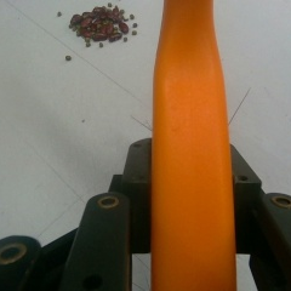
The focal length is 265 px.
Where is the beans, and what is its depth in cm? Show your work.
Position in the image: (99, 24)
Endpoints: (75, 31), (127, 20)
Apparent size = sqrt((127 - 75)**2 + (31 - 20)**2) = 53 px
True size ~ 5.6 cm
Distance = focal length * true size / apparent size = 265 * 5.6 / 53 = 28.0 cm
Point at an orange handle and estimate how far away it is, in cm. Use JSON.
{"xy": [193, 150], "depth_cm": 7.6}
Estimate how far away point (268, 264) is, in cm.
6.8
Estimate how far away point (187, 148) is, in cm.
7.7
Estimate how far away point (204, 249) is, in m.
0.07
